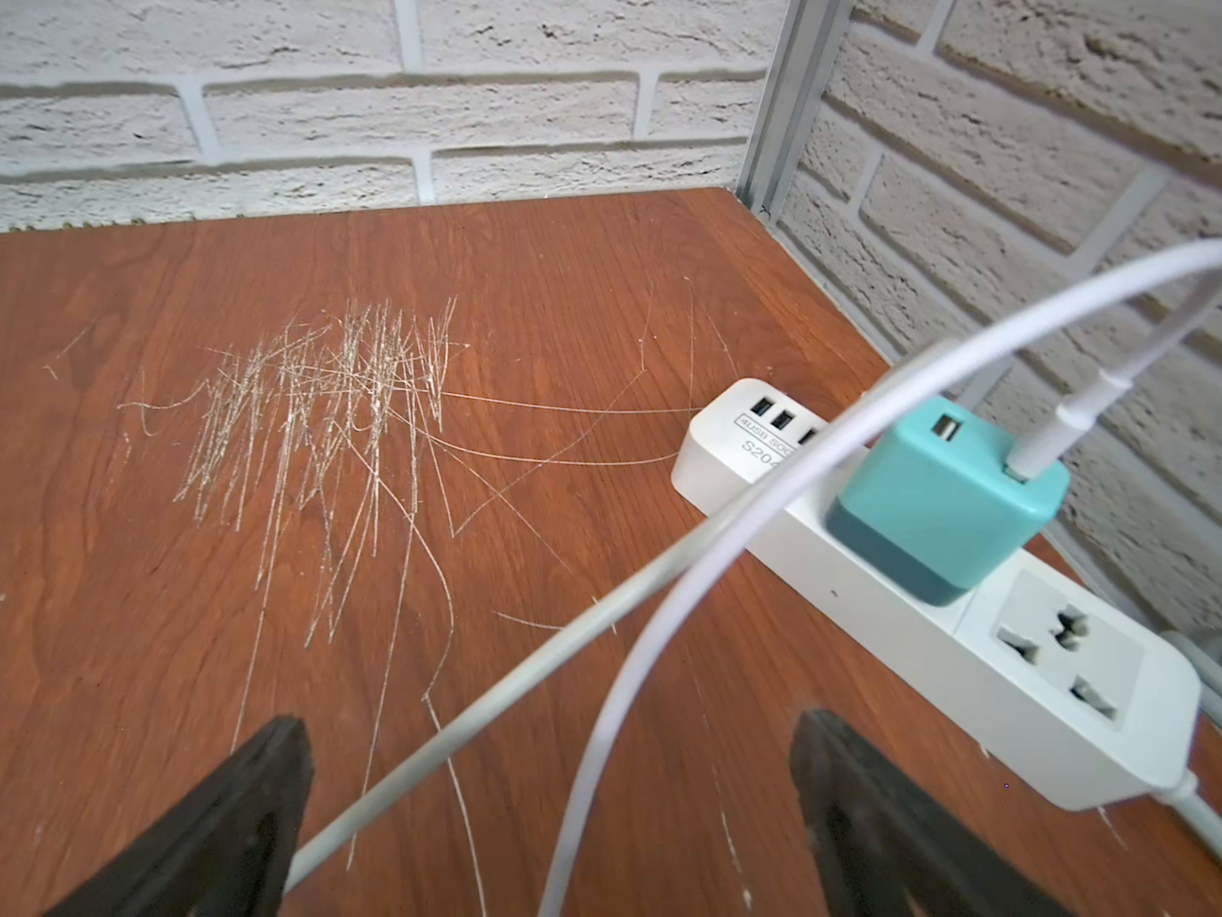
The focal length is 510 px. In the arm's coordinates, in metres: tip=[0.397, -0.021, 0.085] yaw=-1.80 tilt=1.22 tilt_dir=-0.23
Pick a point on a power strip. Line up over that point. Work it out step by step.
Power strip: pixel (1038, 659)
Spot straight below the gripper: (554, 828)
Gap right in the picture ~ 0.150 m
Gap up in the picture ~ 0.038 m
Picture right, in the arm's axes = (cos(yaw), sin(yaw)) = (cos(-1.80), sin(-1.80)) = (-0.227, -0.974)
Picture up, in the arm's axes = (-sin(yaw), cos(yaw)) = (0.974, -0.227)
Move = gap right * picture right + gap up * picture up = 0.150 * (-0.227, -0.974) + 0.038 * (0.974, -0.227) = (0.003, -0.155) m
Goal = tip + move = (0.397, -0.021) + (0.003, -0.155) = (0.400, -0.176) m
Length of the move = sqrt(0.003**2 + (-0.155)**2) = 0.155 m
Already lined up (within 0.02 m)? 0.155 >= 0.02, so no
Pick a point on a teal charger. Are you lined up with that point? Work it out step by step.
Teal charger: pixel (935, 509)
Spot straight below the gripper: (554, 828)
Gap right in the picture ~ 0.111 m
Gap up in the picture ~ 0.065 m
Picture right, in the arm's axes = (cos(yaw), sin(yaw)) = (cos(-1.80), sin(-1.80)) = (-0.227, -0.974)
Picture up, in the arm's axes = (-sin(yaw), cos(yaw)) = (0.974, -0.227)
Move = gap right * picture right + gap up * picture up = 0.111 * (-0.227, -0.974) + 0.065 * (0.974, -0.227) = (0.038, -0.123) m
Goal = tip + move = (0.397, -0.021) + (0.038, -0.123) = (0.435, -0.144) m
Length of the move = sqrt(0.038**2 + (-0.123)**2) = 0.129 m
Lined up (within 0.02 m)? 0.129 >= 0.02, so no
